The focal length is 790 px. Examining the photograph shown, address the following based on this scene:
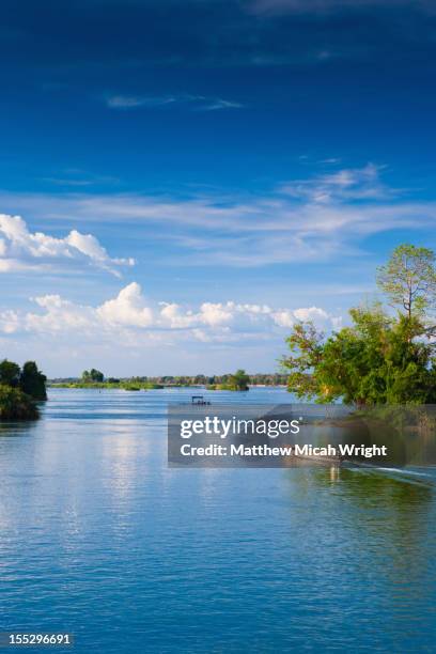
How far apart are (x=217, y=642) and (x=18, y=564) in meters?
13.4

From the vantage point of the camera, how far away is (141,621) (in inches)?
1129

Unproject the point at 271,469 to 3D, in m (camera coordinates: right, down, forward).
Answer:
(5.12, 13.52, 74.44)

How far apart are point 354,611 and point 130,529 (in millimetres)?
17621

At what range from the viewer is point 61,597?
3125cm

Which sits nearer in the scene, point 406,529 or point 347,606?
point 347,606

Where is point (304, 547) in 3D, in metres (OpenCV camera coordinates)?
(4.33, 11.12, 39.56)

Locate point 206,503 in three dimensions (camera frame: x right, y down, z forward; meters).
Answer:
(-0.77, 12.06, 53.56)

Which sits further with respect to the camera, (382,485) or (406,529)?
(382,485)

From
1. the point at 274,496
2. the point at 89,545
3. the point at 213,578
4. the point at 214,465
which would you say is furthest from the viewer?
the point at 214,465

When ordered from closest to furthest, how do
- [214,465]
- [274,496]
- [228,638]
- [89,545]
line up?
[228,638], [89,545], [274,496], [214,465]

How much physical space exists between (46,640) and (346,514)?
2648 cm

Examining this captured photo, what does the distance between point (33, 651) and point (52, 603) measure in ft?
15.4

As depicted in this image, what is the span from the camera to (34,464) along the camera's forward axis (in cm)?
7531

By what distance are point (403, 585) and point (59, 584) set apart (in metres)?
14.5

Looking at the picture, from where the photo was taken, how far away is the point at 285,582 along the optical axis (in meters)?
33.3

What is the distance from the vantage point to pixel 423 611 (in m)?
29.5

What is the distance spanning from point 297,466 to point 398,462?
10508 millimetres

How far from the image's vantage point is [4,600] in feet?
101

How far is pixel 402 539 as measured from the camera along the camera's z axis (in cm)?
4181

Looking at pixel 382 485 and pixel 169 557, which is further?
pixel 382 485

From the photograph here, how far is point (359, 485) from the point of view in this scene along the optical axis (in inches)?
2470

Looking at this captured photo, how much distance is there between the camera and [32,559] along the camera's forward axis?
122ft
